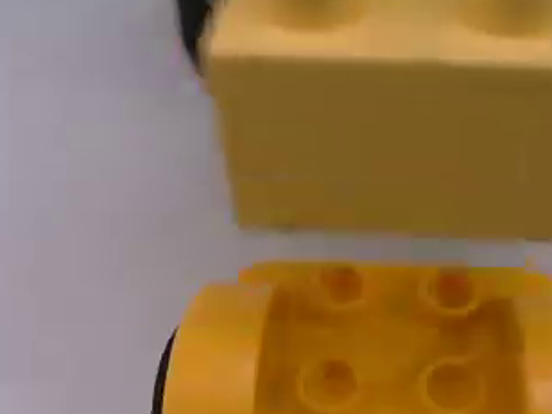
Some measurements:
Question: Point 355,310 vs point 122,239: is the first one nearer the camera?
a: Yes
b: No
Answer: a: Yes

Question: From this vantage point, how far off is point 194,160?
a: 299 millimeters
b: 158 millimeters
Answer: b: 158 millimeters

Question: So how far away from us is point 423,217 in this picture?
a: 66 millimeters
b: 44 millimeters
Answer: a: 66 millimeters

